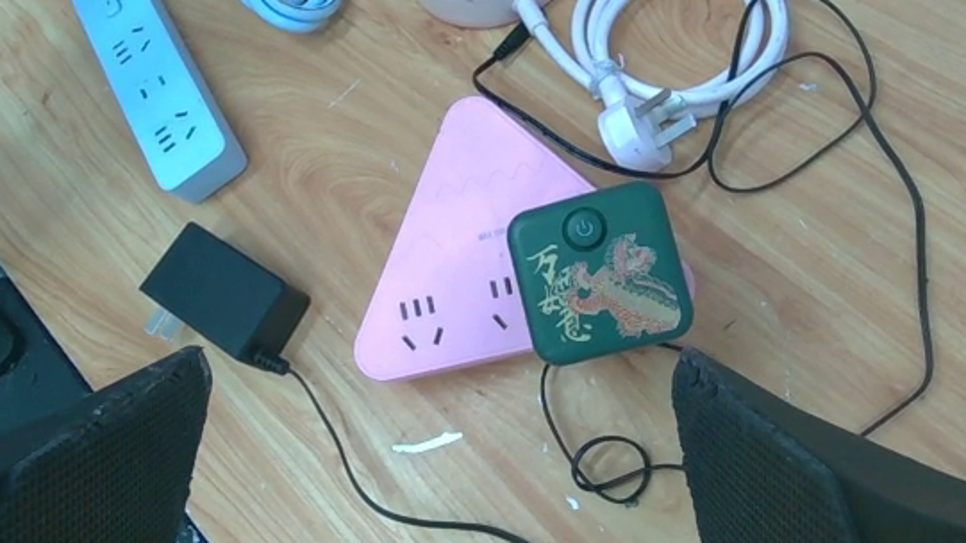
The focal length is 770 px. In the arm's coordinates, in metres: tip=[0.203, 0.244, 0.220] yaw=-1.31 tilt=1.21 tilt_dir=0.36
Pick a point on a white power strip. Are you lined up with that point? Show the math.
White power strip: at (190, 147)
Going straight down, the gripper lands at: (572, 453)
Gap right in the picture ~ -0.194 m
Gap up in the picture ~ 0.160 m
Picture right, in the arm's axes = (cos(yaw), sin(yaw)) = (cos(-1.31), sin(-1.31)) = (0.258, -0.966)
Picture up, in the arm's axes = (-sin(yaw), cos(yaw)) = (0.966, 0.258)
Move = gap right * picture right + gap up * picture up = -0.194 * (0.258, -0.966) + 0.160 * (0.966, 0.258) = (0.105, 0.229) m
New position = tip + move = (0.203, 0.244) + (0.105, 0.229) = (0.308, 0.473) m
Length of the move = sqrt(0.105**2 + 0.229**2) = 0.252 m
Lined up (within 0.02 m)? 0.252 >= 0.02, so no
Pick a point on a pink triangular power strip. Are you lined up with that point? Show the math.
Pink triangular power strip: at (441, 322)
Going straight down, the gripper lands at: (572, 453)
Gap right in the picture ~ -0.052 m
Gap up in the picture ~ 0.055 m
Picture right, in the arm's axes = (cos(yaw), sin(yaw)) = (cos(-1.31), sin(-1.31)) = (0.258, -0.966)
Picture up, in the arm's axes = (-sin(yaw), cos(yaw)) = (0.966, 0.258)
Move = gap right * picture right + gap up * picture up = -0.052 * (0.258, -0.966) + 0.055 * (0.966, 0.258) = (0.040, 0.064) m
New position = tip + move = (0.203, 0.244) + (0.040, 0.064) = (0.243, 0.308) m
Length of the move = sqrt(0.040**2 + 0.064**2) = 0.075 m
Lined up (within 0.02 m)? 0.075 >= 0.02, so no
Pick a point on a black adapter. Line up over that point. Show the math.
Black adapter: at (211, 286)
Going straight down, the gripper lands at: (572, 453)
Gap right in the picture ~ -0.171 m
Gap up in the picture ~ 0.081 m
Picture right, in the arm's axes = (cos(yaw), sin(yaw)) = (cos(-1.31), sin(-1.31)) = (0.258, -0.966)
Picture up, in the arm's axes = (-sin(yaw), cos(yaw)) = (0.966, 0.258)
Move = gap right * picture right + gap up * picture up = -0.171 * (0.258, -0.966) + 0.081 * (0.966, 0.258) = (0.034, 0.186) m
New position = tip + move = (0.203, 0.244) + (0.034, 0.186) = (0.237, 0.430) m
Length of the move = sqrt(0.034**2 + 0.186**2) = 0.189 m
Lined up to begin with (within 0.02 m)? 0.189 >= 0.02, so no
